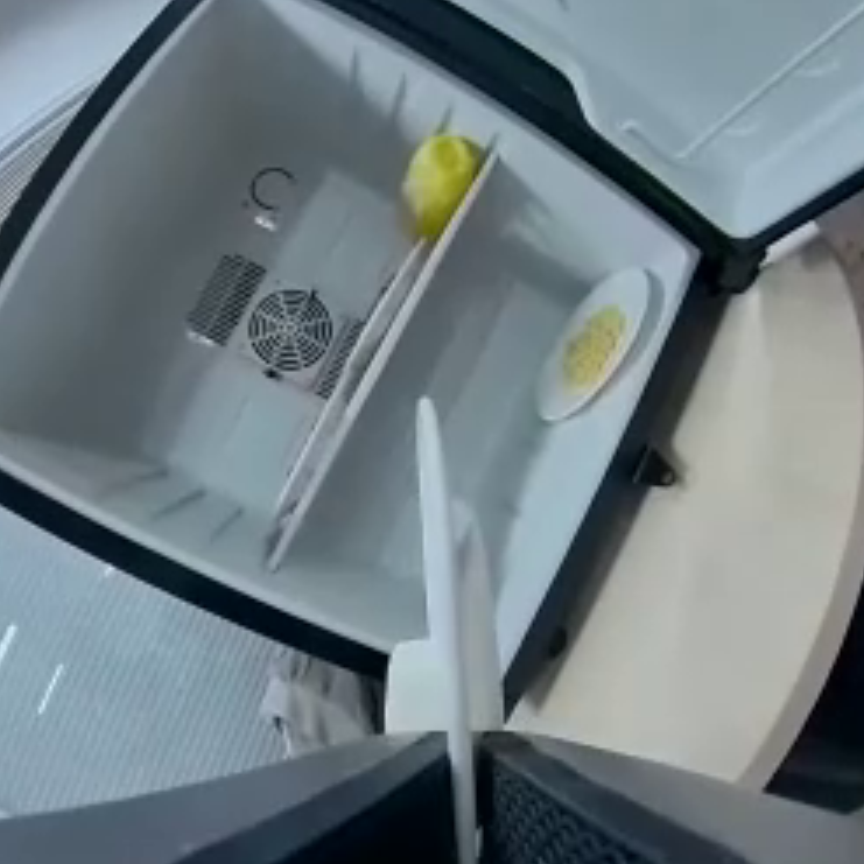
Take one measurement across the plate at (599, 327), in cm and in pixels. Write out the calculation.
Real size ≈ 14.9 cm
Opposite edges: (553, 420), (635, 270)
Size in the image = sqrt((635 - 553)^2 + (420 - 270)^2) = 171 px
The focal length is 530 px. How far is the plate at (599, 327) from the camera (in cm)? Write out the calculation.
Depth = focal length * real size / size in the image = 530 * 14.9 / 171 = 46.2 cm
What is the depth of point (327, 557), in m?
0.474
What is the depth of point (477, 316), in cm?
55.3
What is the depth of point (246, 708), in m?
1.119
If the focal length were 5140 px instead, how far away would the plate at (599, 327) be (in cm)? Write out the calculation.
Depth = focal length * real size / size in the image = 5140 * 14.9 / 171 = 447.9 cm
